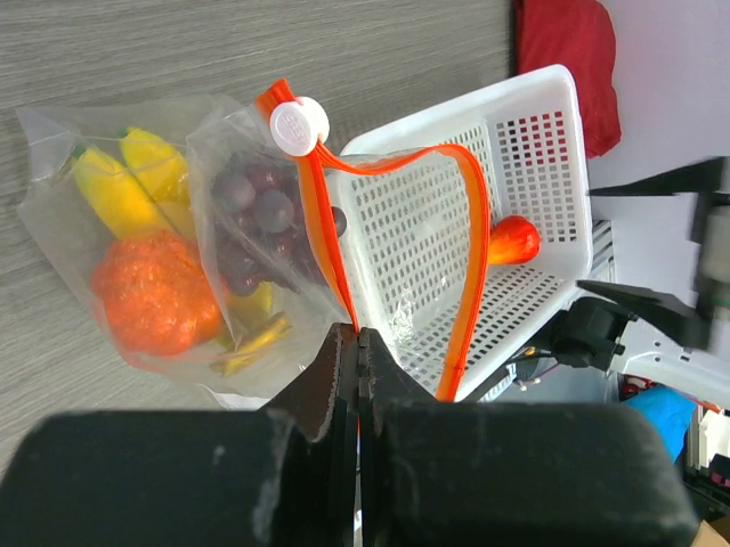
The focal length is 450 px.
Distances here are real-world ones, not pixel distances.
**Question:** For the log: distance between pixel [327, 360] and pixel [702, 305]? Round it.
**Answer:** 31 centimeters

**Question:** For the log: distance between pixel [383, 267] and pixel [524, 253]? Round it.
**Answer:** 19 centimeters

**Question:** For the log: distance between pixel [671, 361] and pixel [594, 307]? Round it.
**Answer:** 10 centimeters

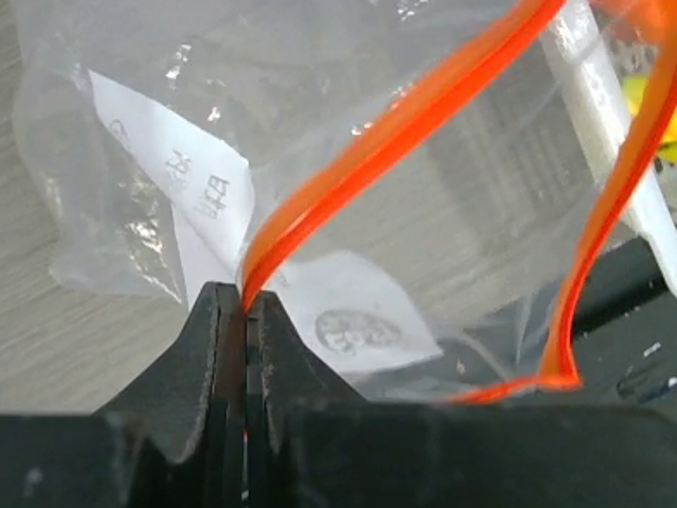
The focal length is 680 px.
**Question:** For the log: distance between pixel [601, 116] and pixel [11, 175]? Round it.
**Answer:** 30 centimeters

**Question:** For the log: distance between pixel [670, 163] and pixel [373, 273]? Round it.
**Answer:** 20 centimeters

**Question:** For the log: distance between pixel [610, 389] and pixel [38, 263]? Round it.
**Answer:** 37 centimeters

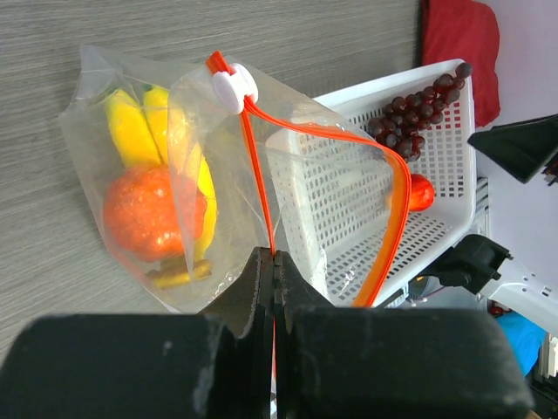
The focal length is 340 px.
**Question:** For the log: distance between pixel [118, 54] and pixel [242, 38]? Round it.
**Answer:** 14 centimeters

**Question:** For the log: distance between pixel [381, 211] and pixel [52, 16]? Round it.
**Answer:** 49 centimeters

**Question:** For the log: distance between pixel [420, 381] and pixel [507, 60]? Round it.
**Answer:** 86 centimeters

